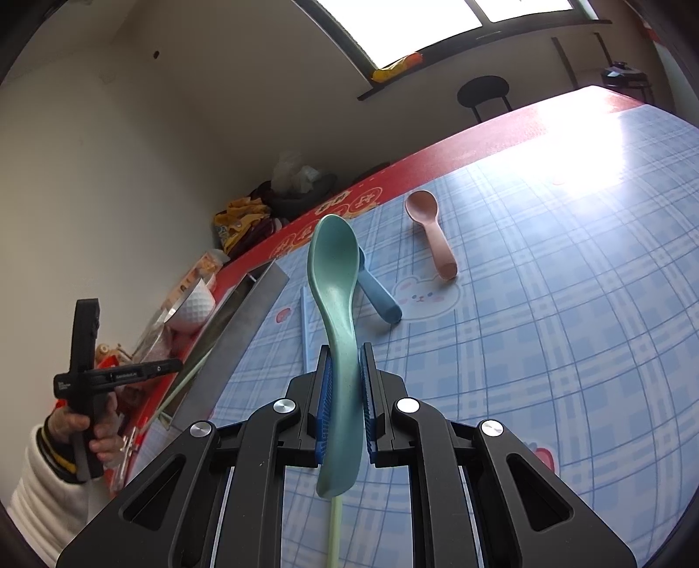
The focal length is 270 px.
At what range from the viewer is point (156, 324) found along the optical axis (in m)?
0.623

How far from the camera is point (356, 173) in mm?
1245

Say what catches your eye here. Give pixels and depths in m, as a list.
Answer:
- teal spoon (332, 262): 0.145 m
- pink spoon (430, 232): 0.225 m
- blue spoon (380, 297): 0.209 m

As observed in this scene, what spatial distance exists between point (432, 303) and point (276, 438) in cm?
15.5

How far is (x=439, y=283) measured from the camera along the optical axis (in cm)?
20.1

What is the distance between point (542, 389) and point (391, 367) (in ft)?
0.327

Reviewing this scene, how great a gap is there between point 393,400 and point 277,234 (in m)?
0.682

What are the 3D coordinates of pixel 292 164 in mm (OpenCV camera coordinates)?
(-232, -554, 1081)

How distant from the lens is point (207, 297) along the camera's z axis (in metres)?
0.569

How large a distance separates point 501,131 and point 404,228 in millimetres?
280

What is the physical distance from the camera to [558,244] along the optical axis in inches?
5.77

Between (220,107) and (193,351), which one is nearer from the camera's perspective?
(193,351)

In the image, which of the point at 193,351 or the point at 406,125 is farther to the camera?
the point at 406,125

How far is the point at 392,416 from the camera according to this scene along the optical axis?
0.075 metres

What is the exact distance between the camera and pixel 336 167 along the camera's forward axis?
4.092 feet

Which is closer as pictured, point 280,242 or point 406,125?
point 280,242

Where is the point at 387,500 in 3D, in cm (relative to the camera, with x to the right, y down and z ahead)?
(2.2, 10.8, 10.7)

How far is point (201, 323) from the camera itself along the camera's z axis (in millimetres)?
549
